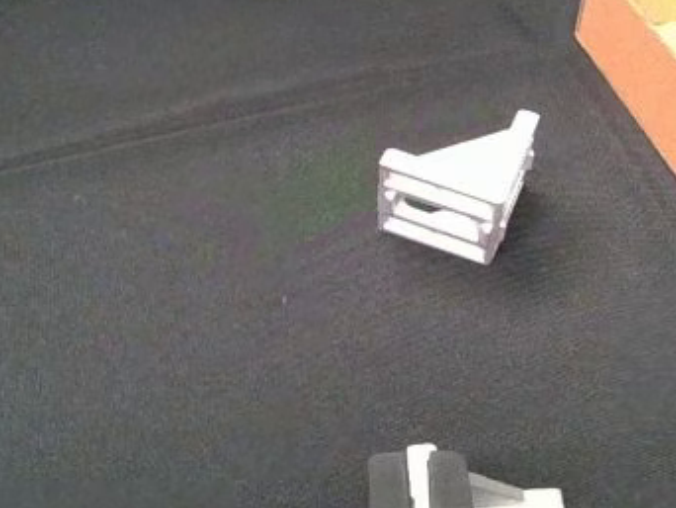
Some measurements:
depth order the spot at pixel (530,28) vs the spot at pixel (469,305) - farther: The spot at pixel (530,28)
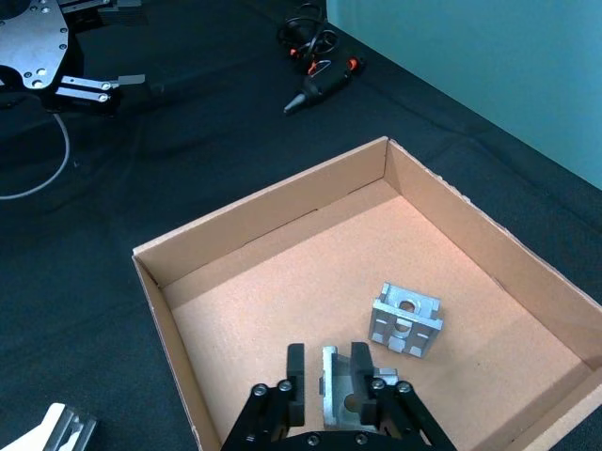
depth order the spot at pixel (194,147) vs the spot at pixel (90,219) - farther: The spot at pixel (194,147)
